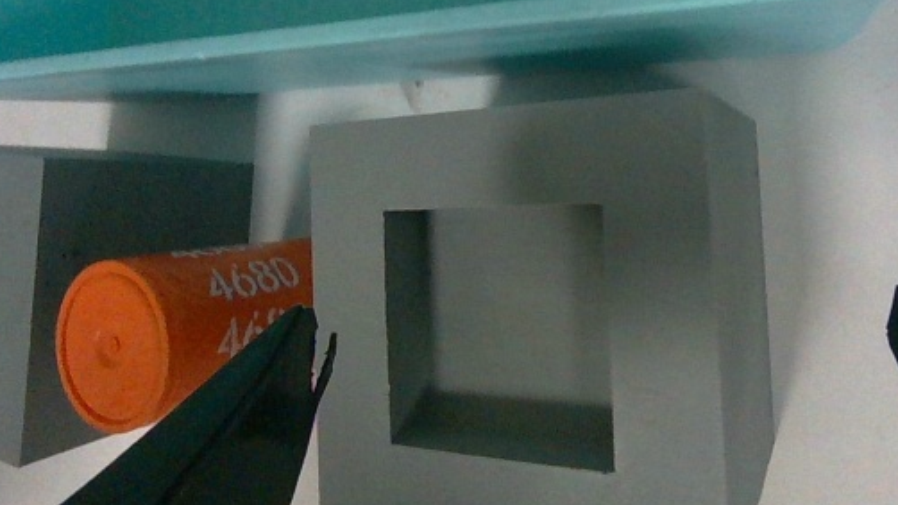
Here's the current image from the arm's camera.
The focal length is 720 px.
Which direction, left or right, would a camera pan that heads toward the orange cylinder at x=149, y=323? left
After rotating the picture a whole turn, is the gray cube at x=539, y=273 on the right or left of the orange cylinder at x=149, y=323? right
